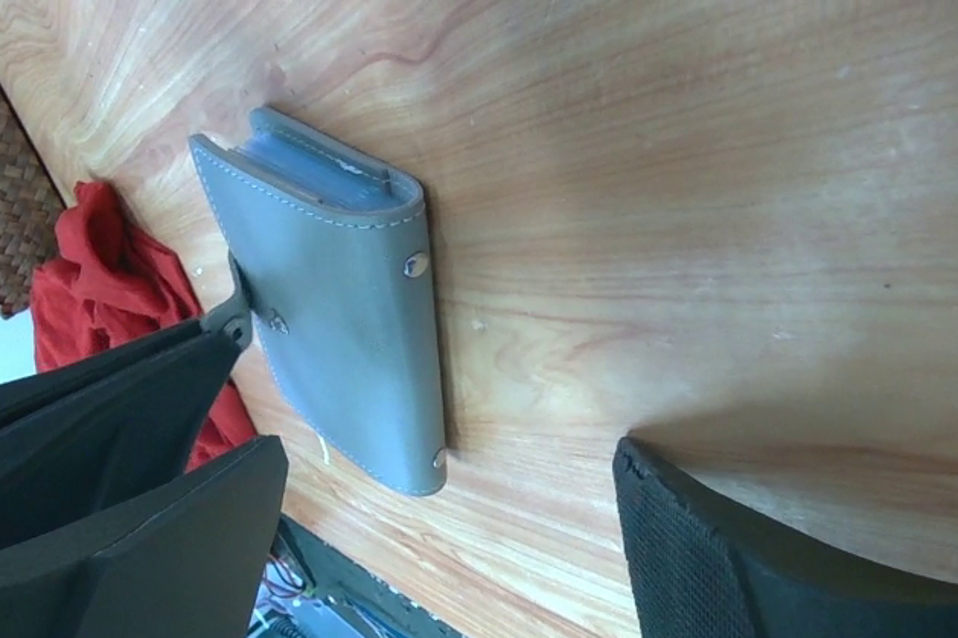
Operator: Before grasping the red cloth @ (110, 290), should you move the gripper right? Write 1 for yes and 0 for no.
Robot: 0
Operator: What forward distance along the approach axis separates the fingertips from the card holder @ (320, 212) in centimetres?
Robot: 4.0
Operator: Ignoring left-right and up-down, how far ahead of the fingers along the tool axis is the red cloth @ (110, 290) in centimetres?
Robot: 18.5
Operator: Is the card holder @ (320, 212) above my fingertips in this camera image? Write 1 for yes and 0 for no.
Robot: 1
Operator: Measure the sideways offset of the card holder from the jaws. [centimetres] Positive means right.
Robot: -2.8
